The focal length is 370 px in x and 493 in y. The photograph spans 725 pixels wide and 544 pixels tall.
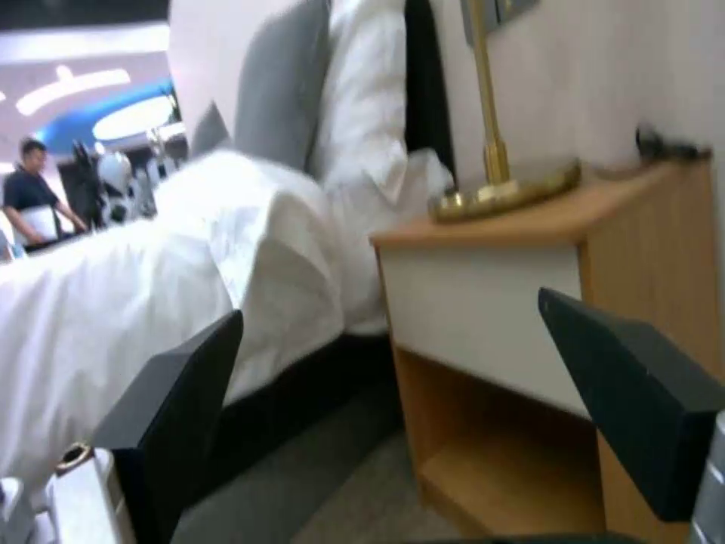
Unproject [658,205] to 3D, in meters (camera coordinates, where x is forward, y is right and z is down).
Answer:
(0.435, 0.351, -0.055)

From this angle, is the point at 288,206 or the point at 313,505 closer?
the point at 288,206

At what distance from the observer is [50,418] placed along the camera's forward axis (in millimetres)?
464

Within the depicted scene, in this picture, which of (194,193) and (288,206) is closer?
(288,206)

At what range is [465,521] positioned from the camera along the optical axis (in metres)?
0.646

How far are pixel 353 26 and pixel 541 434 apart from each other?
769mm

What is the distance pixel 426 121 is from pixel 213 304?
23.56 inches

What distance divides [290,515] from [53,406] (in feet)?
1.556

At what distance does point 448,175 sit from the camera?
0.912m

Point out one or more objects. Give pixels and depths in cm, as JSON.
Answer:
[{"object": "bed", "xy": [152, 287], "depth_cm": 53.4}]

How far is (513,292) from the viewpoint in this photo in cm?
43.7

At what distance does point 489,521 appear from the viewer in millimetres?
600

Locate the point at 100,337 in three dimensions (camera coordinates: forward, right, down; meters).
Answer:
(0.496, -0.352, 0.070)

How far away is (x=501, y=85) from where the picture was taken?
0.770 m

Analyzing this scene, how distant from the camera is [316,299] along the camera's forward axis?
633 millimetres

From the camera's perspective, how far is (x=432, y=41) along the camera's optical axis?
887 millimetres

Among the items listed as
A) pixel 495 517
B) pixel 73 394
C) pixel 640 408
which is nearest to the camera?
pixel 640 408

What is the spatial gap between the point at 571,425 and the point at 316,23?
840 mm
